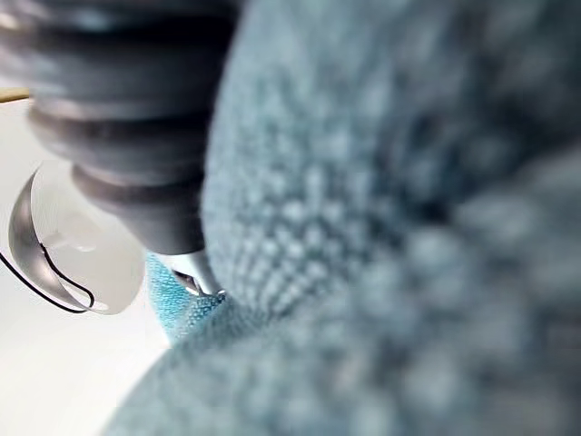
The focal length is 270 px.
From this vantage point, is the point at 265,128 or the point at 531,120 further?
the point at 531,120

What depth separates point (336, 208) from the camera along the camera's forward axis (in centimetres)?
3.7

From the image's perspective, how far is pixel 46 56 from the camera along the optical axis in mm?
55

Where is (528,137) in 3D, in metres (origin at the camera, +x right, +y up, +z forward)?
(0.064, 0.024, 0.070)

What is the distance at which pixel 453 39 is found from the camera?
0.067 meters

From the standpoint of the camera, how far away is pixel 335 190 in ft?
0.122

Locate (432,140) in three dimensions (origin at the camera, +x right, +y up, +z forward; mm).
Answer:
(44, 26, 81)

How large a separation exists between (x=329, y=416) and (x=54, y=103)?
9.6 cm

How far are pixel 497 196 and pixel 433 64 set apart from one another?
40 millimetres

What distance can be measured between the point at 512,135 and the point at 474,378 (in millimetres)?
72

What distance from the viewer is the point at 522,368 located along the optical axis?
0.142 ft

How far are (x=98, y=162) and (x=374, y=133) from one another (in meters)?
0.089

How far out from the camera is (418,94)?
0.079 m

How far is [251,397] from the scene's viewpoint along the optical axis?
3.3cm

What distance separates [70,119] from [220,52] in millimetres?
50

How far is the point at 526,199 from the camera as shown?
67 mm

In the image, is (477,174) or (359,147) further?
(477,174)

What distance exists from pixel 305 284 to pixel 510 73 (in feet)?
0.260

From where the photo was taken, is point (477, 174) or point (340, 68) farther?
point (477, 174)

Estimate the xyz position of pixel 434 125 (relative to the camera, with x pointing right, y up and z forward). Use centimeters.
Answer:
(4.4, 3.0, 8.0)

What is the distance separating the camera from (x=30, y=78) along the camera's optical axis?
2.50 inches
